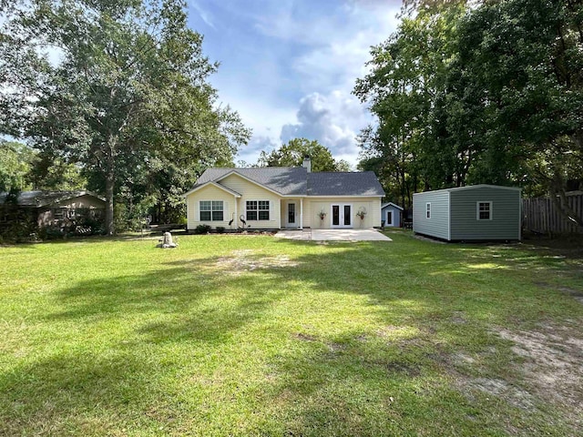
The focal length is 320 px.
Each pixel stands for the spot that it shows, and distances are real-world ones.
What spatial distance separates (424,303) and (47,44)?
21.0 meters

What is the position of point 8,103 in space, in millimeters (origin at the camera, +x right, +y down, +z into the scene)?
(-13820, -5630, 15477)

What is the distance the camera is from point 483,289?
19.4 feet

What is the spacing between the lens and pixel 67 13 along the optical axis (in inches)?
619

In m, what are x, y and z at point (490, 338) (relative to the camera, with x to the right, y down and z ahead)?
(2.31, 1.39, 3.67)

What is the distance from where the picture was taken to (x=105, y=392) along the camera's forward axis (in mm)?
2609

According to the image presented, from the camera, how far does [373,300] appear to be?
5.16 metres

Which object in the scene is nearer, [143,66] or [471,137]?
[471,137]

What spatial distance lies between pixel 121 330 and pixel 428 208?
14.9 metres

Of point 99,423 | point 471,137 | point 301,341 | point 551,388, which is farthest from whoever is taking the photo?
point 471,137

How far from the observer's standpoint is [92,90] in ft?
53.7

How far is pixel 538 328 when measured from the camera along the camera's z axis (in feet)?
13.1

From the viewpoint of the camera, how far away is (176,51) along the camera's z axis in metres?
18.4

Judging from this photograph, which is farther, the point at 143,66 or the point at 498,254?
the point at 143,66

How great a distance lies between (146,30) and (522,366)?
856 inches

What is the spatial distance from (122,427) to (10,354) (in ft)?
6.64

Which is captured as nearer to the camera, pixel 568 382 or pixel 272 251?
pixel 568 382

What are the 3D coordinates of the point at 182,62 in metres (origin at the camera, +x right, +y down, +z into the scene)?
(-6.65, -9.54, 19.34)

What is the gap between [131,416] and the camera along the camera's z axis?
7.62 feet

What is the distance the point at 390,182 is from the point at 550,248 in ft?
81.4

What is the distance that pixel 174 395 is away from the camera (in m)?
2.56

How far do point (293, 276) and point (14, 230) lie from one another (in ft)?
53.6

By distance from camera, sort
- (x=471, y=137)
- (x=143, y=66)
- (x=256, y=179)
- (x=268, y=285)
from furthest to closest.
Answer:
(x=256, y=179) → (x=143, y=66) → (x=471, y=137) → (x=268, y=285)
